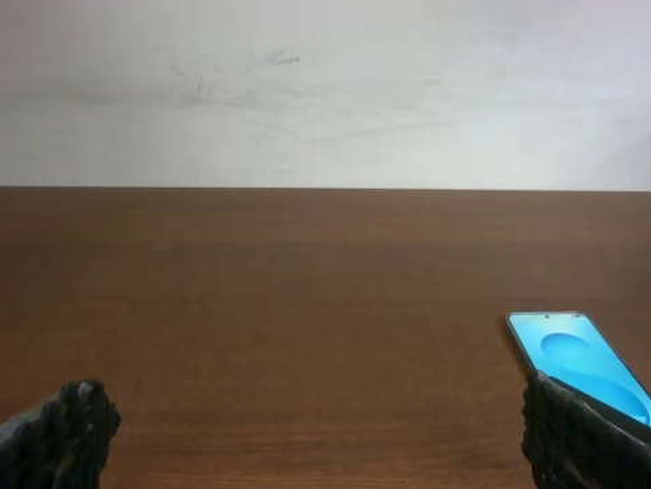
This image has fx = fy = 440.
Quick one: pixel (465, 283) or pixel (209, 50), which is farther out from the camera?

pixel (209, 50)

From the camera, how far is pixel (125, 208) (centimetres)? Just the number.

55.9

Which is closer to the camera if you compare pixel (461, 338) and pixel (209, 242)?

pixel (461, 338)

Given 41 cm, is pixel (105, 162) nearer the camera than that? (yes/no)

No.

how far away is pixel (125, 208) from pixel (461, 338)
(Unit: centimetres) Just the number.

43.5

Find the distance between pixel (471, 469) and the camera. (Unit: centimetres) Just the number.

26.2

